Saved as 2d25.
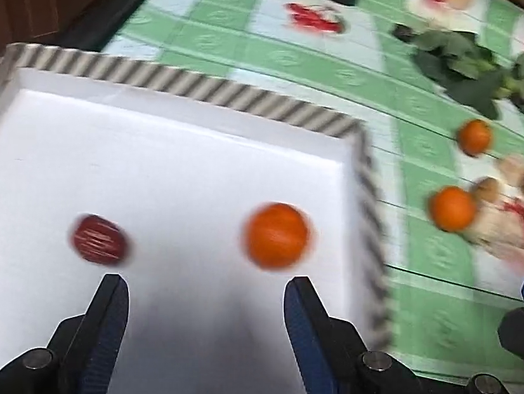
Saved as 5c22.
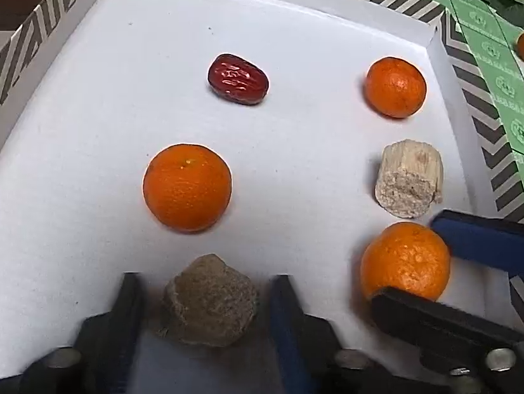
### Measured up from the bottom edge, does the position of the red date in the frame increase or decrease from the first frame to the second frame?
increase

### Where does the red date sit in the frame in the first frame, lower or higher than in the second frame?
lower

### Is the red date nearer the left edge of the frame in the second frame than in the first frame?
no

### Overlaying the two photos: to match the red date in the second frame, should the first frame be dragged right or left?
right

